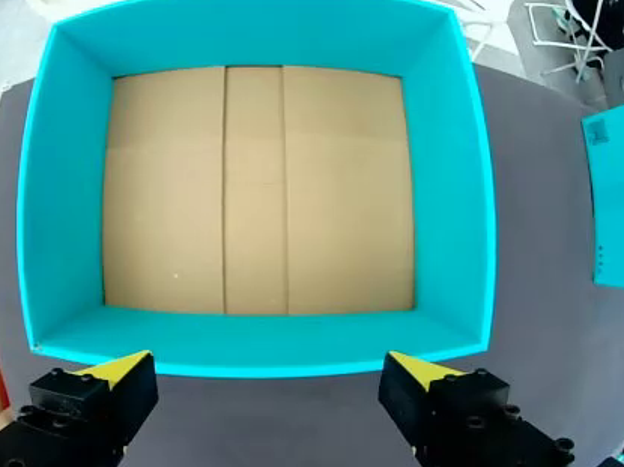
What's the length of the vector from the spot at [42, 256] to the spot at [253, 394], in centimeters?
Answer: 26.8 centimeters
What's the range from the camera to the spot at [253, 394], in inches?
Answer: 13.0 inches
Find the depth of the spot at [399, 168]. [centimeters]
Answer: 35.1 centimeters
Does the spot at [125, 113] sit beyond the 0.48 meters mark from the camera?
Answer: no
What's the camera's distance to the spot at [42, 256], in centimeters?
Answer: 19.5 centimeters
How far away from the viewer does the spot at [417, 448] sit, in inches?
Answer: 2.9 inches
